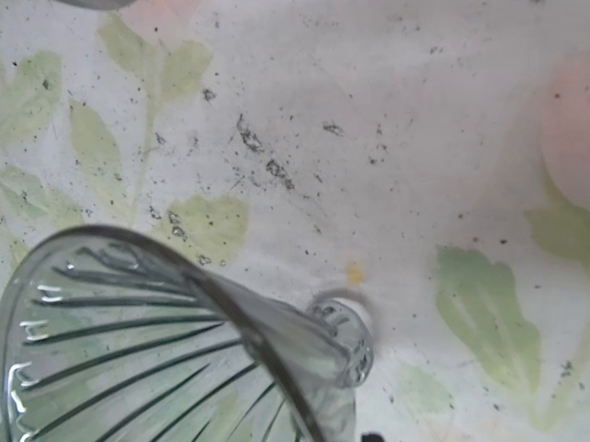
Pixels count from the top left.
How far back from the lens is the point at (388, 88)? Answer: around 13.5 centimetres
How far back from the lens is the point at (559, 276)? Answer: around 12.4 centimetres
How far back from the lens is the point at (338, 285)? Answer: around 16.1 centimetres
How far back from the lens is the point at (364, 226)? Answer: around 15.0 centimetres
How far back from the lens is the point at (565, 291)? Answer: around 12.5 centimetres
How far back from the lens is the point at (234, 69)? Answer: around 15.9 centimetres
